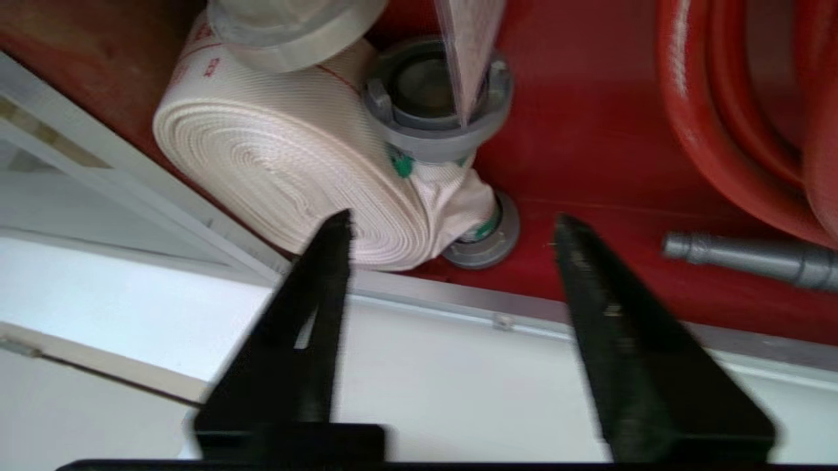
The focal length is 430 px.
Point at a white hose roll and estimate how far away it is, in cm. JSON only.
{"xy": [266, 135], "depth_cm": 30.3}
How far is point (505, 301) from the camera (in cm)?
44.1
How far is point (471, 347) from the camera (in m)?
0.451
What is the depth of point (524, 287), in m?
0.506
